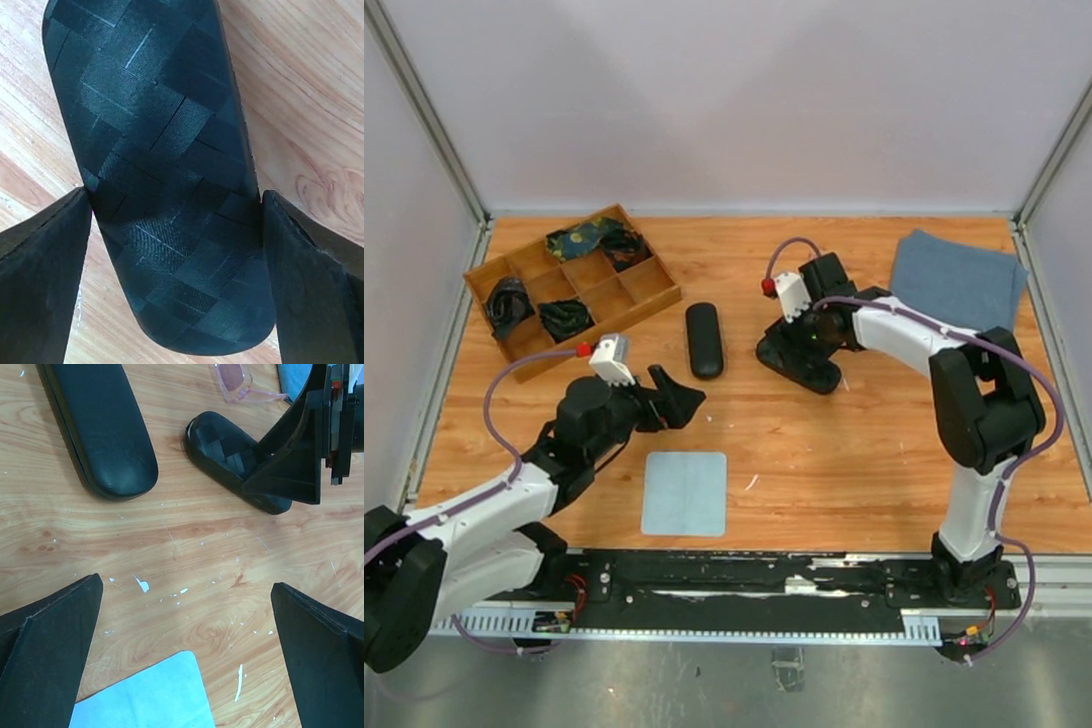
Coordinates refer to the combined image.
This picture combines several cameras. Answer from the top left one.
- remaining stroke from fingertips to the woven case seen at <152, 110>: 6 mm
